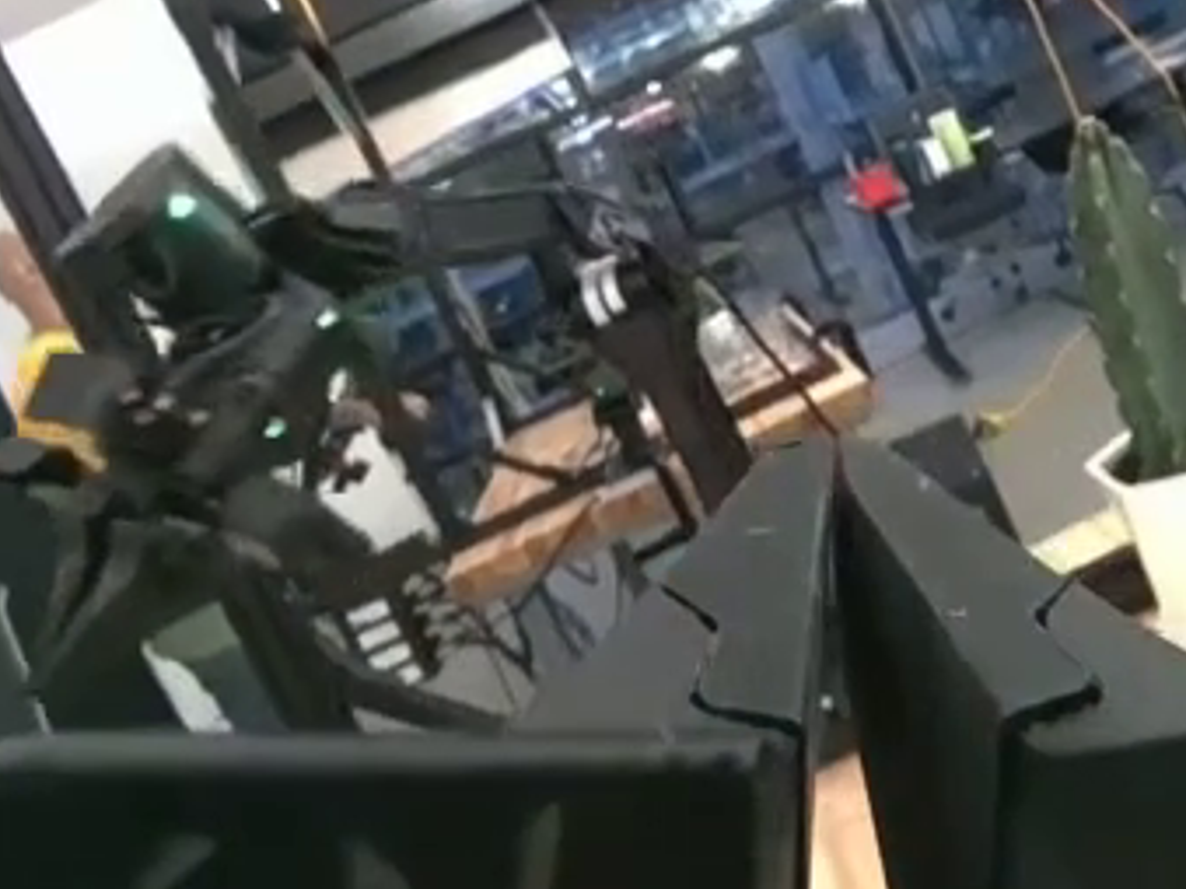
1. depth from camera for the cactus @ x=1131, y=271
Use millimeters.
729mm.
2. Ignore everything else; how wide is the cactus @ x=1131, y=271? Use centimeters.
roughly 5.9cm
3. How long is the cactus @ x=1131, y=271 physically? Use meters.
About 0.240m.
